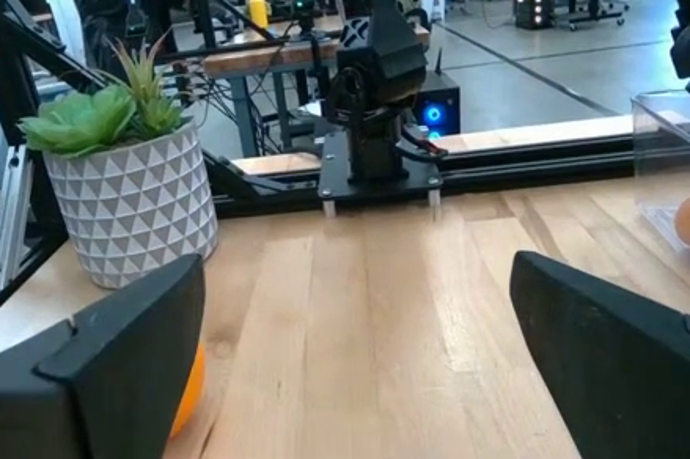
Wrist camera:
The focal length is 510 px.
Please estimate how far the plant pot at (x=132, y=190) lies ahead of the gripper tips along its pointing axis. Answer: ~28.2 centimeters
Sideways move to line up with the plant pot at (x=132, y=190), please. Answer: 15.8 centimeters to the left
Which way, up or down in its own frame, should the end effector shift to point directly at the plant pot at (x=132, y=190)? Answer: down
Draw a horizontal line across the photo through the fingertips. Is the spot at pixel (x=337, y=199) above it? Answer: yes
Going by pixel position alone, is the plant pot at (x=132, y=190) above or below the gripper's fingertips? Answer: above
